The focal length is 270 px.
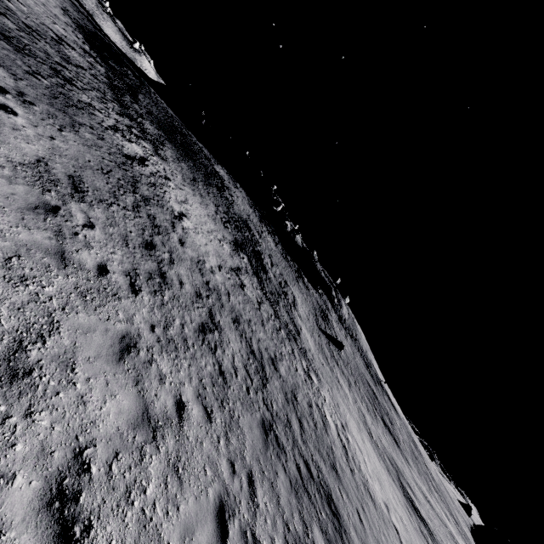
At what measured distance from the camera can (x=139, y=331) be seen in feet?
23.0

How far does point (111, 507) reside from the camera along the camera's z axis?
12.6 feet

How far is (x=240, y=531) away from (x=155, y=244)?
391 inches

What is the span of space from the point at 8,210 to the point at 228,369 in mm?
7547

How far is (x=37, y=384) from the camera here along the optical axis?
4043 mm

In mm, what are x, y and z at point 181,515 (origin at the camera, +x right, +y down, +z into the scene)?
(-1560, 4197, 4688)

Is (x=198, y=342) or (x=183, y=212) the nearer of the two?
(x=198, y=342)

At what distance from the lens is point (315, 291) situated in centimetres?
5647

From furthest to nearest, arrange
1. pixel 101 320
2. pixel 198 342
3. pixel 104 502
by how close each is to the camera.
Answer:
pixel 198 342 > pixel 101 320 > pixel 104 502

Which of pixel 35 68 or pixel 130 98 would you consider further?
pixel 130 98

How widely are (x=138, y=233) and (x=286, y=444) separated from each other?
9.87m

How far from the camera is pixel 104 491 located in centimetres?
390

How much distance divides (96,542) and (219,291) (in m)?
12.0

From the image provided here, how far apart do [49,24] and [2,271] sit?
2826cm

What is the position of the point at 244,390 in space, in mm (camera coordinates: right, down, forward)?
(-1011, 4339, 9953)

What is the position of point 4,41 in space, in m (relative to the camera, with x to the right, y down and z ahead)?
(-11.46, -9.90, 11.66)

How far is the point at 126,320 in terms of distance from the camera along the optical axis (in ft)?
22.3

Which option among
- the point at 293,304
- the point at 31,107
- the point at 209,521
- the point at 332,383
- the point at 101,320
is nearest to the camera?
the point at 209,521

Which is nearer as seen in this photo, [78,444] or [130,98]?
[78,444]

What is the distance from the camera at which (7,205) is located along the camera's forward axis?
5832mm

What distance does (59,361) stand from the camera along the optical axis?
4562 millimetres

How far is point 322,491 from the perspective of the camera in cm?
1012

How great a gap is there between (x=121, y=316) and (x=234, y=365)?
5134 millimetres
